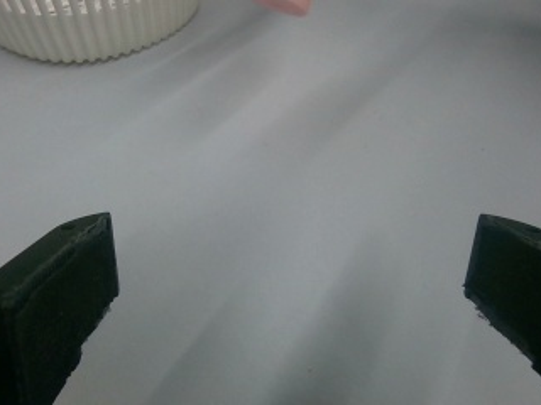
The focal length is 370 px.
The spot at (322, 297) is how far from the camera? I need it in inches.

5.7 in

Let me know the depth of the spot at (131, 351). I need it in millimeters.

125 mm

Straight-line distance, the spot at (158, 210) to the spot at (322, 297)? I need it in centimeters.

8.0 cm

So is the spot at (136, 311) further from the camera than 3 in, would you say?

Yes

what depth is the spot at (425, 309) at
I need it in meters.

0.148 m

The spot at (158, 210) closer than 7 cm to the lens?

No

